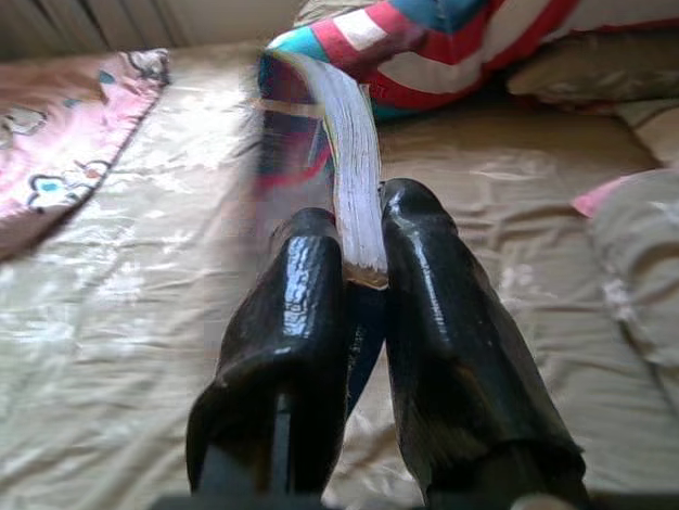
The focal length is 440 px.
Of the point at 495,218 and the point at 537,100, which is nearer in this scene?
the point at 495,218

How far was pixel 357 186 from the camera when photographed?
0.082m

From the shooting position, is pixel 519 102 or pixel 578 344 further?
pixel 519 102

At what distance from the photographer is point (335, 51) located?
2.429 ft

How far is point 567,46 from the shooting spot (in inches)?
26.90

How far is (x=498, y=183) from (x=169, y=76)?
0.879m

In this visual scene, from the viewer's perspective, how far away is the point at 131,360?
1.725 ft

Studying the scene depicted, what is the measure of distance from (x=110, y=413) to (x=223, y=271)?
0.225m

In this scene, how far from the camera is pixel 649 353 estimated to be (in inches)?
16.85

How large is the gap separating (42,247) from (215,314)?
1.164ft

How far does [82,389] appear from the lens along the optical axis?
504 millimetres

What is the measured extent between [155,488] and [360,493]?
198 millimetres

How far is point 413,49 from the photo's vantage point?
72.4 centimetres

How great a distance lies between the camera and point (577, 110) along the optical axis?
2.555ft

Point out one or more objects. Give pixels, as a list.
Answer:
- thin book (321,156)

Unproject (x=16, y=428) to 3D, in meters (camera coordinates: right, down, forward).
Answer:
(-0.356, 0.191, 0.476)

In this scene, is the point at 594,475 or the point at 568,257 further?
the point at 568,257

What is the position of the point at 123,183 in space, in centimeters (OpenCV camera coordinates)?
(-40.8, -13.3, 80.6)
